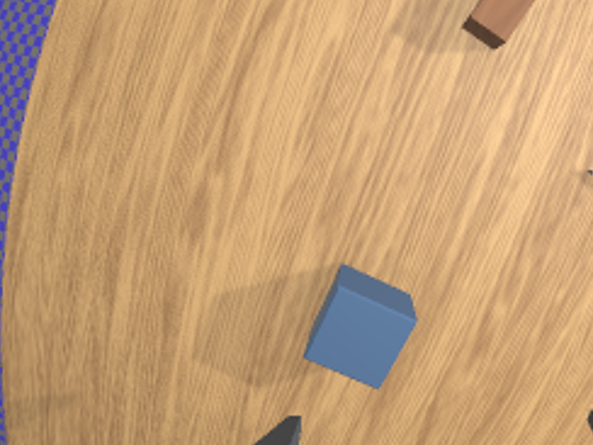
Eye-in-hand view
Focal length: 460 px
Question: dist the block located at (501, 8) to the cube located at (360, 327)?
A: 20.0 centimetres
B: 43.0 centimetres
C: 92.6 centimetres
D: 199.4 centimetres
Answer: A: 20.0 centimetres

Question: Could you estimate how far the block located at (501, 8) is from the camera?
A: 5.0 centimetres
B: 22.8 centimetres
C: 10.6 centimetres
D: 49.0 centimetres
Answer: B: 22.8 centimetres

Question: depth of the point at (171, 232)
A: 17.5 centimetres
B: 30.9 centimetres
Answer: B: 30.9 centimetres

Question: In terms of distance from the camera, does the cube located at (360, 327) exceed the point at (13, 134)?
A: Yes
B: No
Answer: B: No

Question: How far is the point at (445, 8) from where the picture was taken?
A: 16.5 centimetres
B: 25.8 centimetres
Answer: B: 25.8 centimetres

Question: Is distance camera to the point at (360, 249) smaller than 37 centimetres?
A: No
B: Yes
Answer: B: Yes

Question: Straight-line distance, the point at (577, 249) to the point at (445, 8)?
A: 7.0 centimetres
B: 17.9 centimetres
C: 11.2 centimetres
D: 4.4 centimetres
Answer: B: 17.9 centimetres

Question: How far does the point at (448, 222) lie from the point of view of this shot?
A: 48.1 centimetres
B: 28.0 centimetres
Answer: B: 28.0 centimetres

